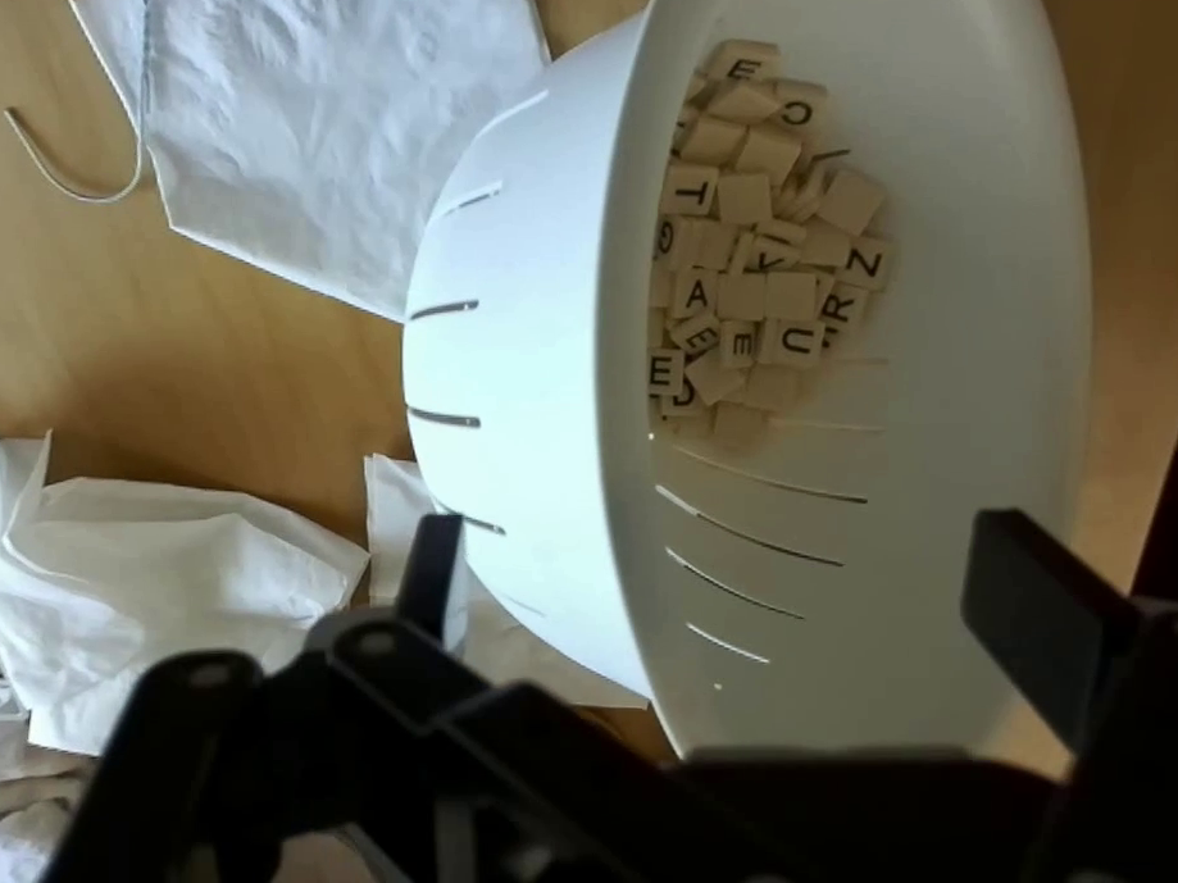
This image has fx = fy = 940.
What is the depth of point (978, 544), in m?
0.157
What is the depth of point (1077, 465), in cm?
30.3
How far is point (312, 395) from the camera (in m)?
0.431
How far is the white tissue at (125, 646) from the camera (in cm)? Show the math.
True size: about 14.2 cm
Endpoints: (95, 754), (170, 486)
Size in pixels = sqrt((170 - 95)^2 + (754 - 486)^2) = 278 px
Distance from the camera = focal length * true size / size in pixels = 940 * 14.2 / 278 = 48.0 cm
